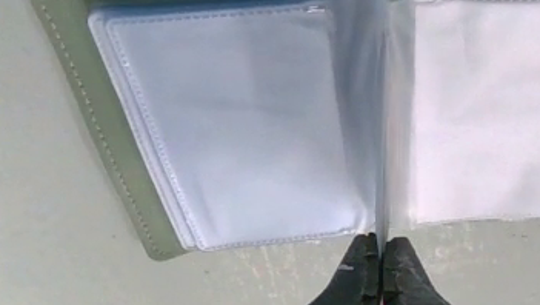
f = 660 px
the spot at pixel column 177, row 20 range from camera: 175mm.
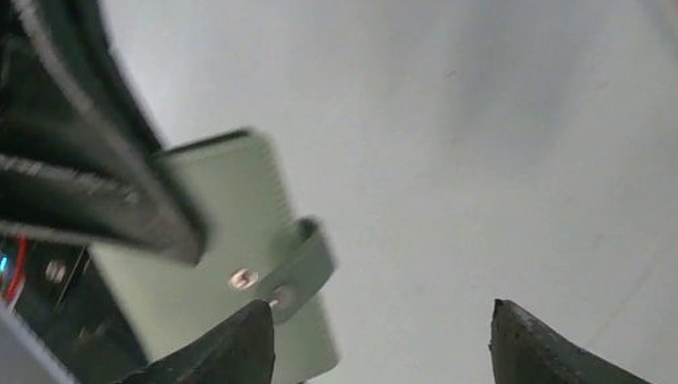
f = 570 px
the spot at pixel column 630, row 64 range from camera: 297mm.
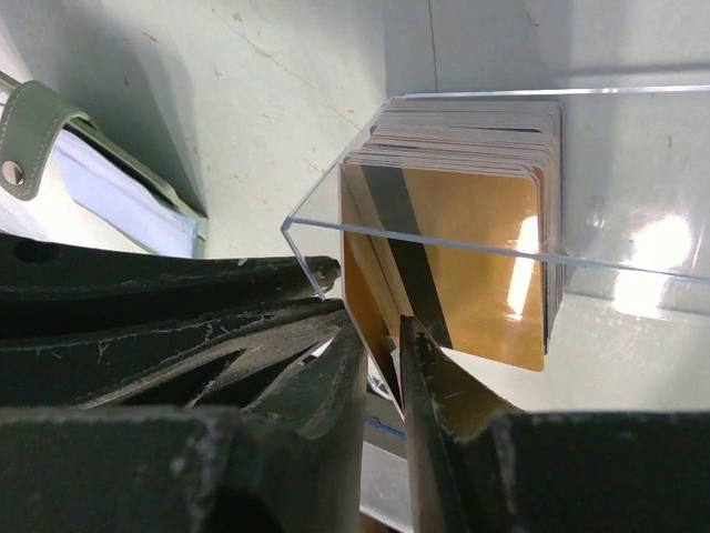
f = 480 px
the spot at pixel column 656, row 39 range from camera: 107mm.
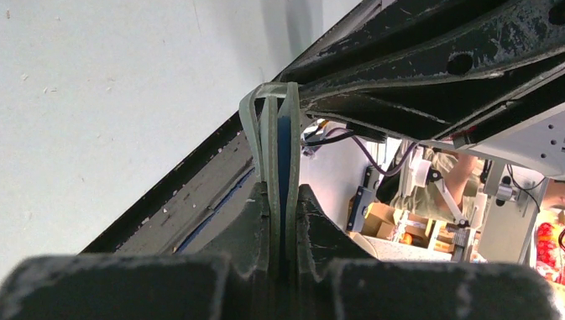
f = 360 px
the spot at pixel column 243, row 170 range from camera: 423mm.
